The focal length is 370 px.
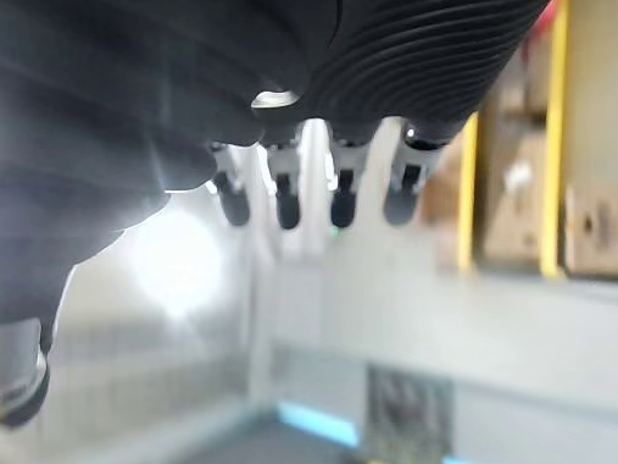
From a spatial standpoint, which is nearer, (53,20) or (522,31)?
(53,20)

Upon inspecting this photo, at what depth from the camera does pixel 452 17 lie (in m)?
0.057

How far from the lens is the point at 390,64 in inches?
2.56

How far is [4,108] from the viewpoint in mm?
42

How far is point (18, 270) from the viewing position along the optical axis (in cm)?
5.6

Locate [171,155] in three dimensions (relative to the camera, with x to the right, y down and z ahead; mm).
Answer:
(-20, -11, 54)

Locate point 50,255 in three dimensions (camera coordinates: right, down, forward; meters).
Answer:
(-0.041, 0.004, 0.057)

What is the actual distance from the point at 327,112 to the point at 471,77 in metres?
0.026

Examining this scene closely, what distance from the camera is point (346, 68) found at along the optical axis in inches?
2.60

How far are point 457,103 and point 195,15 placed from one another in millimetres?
53

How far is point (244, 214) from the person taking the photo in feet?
0.665

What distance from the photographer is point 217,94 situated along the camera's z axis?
0.052 meters

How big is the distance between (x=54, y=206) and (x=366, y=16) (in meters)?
0.052

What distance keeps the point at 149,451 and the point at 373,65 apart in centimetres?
226.6

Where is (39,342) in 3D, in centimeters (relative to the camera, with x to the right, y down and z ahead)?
(-6.5, 2.7, 8.5)

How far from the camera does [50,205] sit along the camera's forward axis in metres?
0.051

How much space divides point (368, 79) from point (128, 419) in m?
2.140

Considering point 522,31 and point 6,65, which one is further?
point 522,31

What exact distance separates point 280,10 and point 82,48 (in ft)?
0.083

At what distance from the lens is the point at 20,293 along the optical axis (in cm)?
5.8
